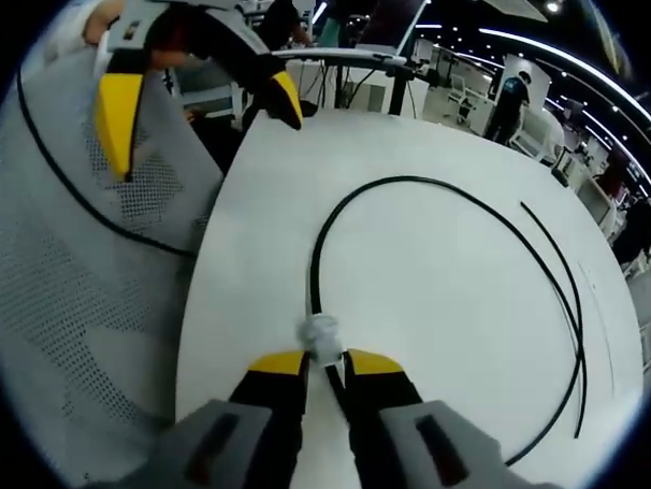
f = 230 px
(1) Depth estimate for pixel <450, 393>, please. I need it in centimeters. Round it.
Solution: About 11 centimeters.
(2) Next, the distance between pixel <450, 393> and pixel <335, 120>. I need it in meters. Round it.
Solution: About 0.45 meters.
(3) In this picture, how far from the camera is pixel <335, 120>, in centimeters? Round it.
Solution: About 39 centimeters.
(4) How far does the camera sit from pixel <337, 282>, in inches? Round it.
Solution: About 7 inches.
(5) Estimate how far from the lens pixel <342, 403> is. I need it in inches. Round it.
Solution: About 4 inches.
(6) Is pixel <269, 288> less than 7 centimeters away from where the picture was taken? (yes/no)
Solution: No.
